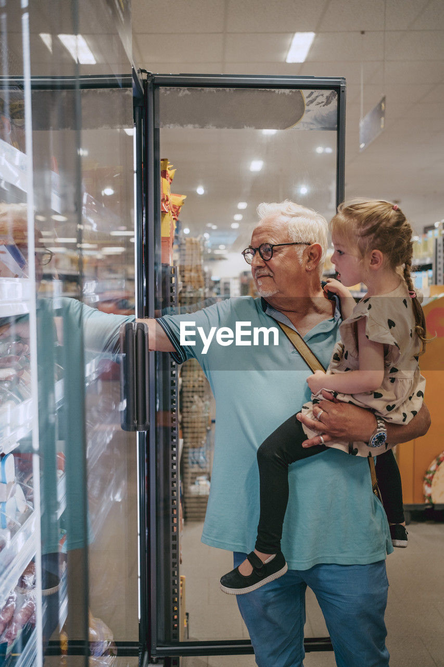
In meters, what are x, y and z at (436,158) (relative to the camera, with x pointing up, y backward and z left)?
(2.55, -7.10, -3.14)

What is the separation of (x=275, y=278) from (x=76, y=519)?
948mm

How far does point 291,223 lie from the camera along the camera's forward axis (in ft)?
5.06

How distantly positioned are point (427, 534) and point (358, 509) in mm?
1426

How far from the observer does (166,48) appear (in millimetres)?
3764

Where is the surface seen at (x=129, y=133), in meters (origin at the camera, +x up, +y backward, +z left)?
(0.62, -1.52, 0.29)

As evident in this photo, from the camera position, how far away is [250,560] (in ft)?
4.82

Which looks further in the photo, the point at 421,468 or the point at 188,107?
the point at 421,468

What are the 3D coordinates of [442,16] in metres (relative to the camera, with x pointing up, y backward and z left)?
(2.14, -3.30, -1.50)

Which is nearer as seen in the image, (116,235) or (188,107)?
(116,235)

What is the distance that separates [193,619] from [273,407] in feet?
4.24

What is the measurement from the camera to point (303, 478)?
151cm

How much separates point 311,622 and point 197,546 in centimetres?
77

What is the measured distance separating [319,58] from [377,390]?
357 centimetres

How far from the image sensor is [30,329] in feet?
2.37

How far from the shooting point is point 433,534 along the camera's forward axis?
263 cm

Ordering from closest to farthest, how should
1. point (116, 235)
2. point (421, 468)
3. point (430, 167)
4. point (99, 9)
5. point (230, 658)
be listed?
point (99, 9) < point (116, 235) < point (230, 658) < point (421, 468) < point (430, 167)

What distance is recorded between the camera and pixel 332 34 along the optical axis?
358 cm

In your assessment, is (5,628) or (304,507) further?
(304,507)

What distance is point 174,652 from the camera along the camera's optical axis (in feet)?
6.13

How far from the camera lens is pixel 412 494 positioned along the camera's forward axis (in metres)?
2.76

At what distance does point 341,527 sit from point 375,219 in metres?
0.94

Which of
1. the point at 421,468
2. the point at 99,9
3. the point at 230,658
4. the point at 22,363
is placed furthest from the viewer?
the point at 421,468
